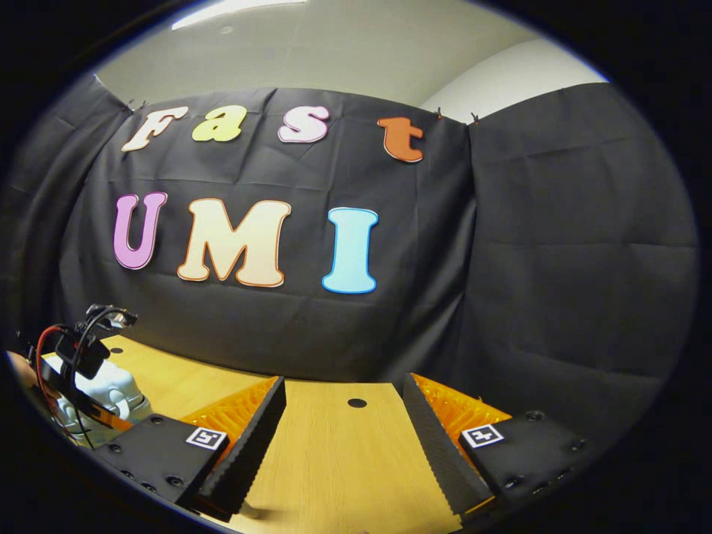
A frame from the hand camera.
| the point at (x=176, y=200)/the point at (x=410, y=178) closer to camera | the point at (x=176, y=200) |
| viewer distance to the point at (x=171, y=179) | 590 mm |
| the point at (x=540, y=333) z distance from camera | 542 mm |
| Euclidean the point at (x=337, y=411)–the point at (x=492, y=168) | 1153 mm |
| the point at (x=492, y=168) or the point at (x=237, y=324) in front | the point at (x=237, y=324) |
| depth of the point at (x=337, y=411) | 516 mm |
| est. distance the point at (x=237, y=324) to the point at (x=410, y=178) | 839 mm |
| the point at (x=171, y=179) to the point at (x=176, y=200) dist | 112 mm |
